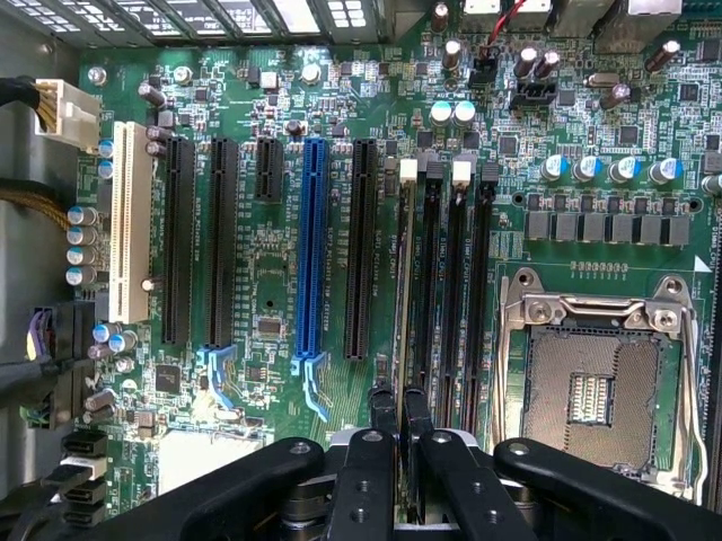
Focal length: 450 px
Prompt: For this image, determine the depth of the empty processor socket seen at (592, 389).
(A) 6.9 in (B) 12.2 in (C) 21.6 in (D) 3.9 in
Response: (A) 6.9 in

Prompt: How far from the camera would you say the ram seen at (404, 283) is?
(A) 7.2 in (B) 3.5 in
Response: (A) 7.2 in

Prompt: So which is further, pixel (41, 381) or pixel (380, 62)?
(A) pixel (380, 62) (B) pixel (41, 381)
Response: (A) pixel (380, 62)

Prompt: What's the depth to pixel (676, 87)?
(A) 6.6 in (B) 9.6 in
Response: (A) 6.6 in

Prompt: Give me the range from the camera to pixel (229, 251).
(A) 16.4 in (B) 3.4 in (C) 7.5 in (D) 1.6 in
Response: (C) 7.5 in

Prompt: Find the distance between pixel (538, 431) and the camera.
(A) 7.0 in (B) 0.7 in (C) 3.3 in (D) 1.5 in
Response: (A) 7.0 in

